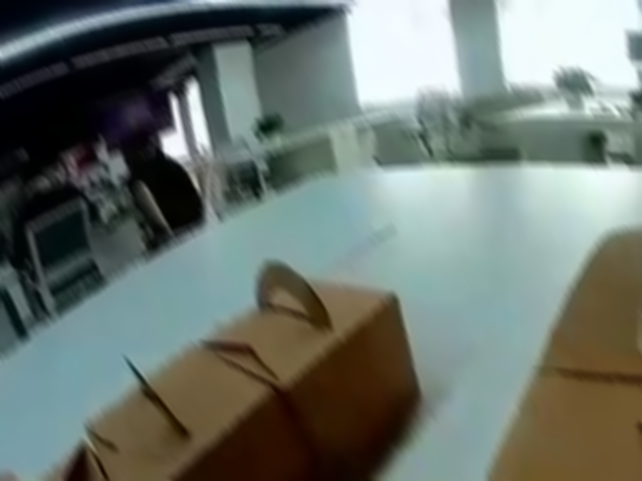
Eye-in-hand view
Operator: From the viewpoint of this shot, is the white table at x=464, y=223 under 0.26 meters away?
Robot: no
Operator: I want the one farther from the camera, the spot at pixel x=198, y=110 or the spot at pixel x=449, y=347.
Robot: the spot at pixel x=198, y=110
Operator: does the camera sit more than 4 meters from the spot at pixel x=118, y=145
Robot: no
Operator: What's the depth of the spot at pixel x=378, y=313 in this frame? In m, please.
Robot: 0.239 meters
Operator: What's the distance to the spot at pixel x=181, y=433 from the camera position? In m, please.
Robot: 0.178 meters
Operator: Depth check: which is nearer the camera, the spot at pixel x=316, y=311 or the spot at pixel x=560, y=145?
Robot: the spot at pixel x=316, y=311
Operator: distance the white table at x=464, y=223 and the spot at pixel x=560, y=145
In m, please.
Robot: 2.274 meters
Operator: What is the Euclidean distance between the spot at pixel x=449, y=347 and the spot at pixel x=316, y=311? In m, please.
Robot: 0.139 meters
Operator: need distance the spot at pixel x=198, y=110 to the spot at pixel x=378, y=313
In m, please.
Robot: 6.210 meters
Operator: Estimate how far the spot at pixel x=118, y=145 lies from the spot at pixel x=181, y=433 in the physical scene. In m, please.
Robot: 2.962 meters
